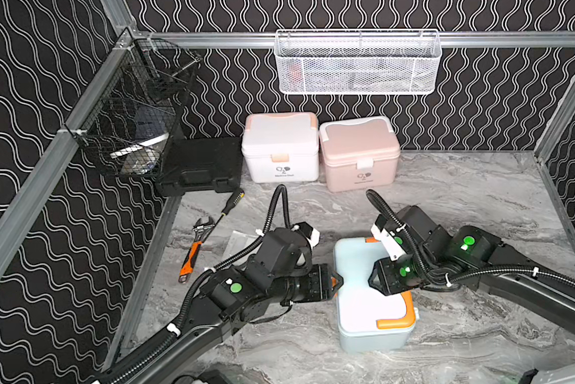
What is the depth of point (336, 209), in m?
1.092
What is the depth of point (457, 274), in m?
0.518
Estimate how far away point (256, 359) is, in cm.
83.9
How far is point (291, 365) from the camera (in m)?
0.824
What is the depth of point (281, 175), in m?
1.118
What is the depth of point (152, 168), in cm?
80.2
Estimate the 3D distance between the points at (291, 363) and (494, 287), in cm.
51.9
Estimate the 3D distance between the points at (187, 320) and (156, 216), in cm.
71.0
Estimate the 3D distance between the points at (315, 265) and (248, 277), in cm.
12.9
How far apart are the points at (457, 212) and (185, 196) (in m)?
0.806
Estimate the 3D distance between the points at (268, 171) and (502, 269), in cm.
76.9
